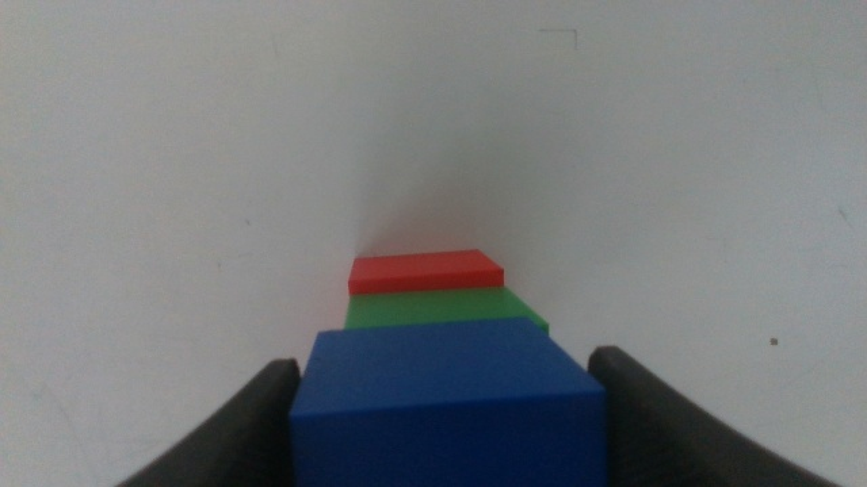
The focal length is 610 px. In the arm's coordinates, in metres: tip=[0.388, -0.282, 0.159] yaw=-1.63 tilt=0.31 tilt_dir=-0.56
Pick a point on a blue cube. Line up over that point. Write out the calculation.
Blue cube: pixel (440, 405)
Spot straight below the gripper: (453, 402)
Error right in the image ≈ -0.004 m
Error up in the image ≈ 0.005 m
Image right, in the arm's axes = (cos(yaw), sin(yaw)) = (cos(-1.63), sin(-1.63)) = (-0.059, -0.998)
Image up, in the arm's axes = (-sin(yaw), cos(yaw)) = (0.998, -0.059)
Move = error right × image right + error up × image up = -0.004 × (-0.059, -0.998) + 0.005 × (0.998, -0.059) = (0.005, 0.004) m
Target = tip + move = (0.388, -0.282) + (0.005, 0.004) = (0.393, -0.278) m
Length of the move = √(0.005² + 0.004²) = 0.006 m
Lined up before the move (within 0.02 m)? 0.006 < 0.02, so yes
